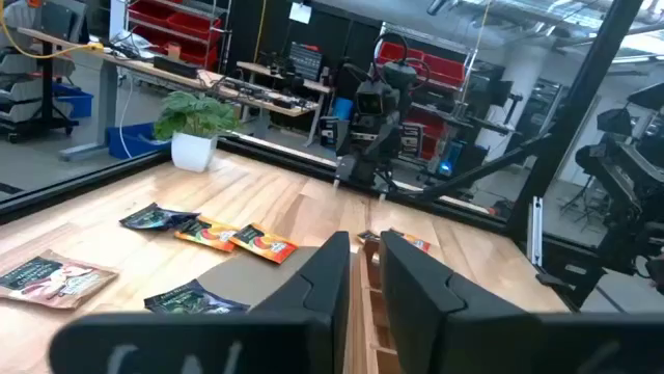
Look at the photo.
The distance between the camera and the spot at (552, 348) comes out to 0.035 m.
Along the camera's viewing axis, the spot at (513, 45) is 4.078 m out.
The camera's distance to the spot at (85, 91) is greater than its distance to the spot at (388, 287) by 3.062 m.
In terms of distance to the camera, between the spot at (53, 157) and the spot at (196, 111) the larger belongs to the spot at (53, 157).
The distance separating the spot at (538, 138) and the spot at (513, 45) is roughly 4.168 m.
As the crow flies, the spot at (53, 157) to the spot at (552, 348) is 3.028 m.
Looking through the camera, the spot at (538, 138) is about 0.689 m away.
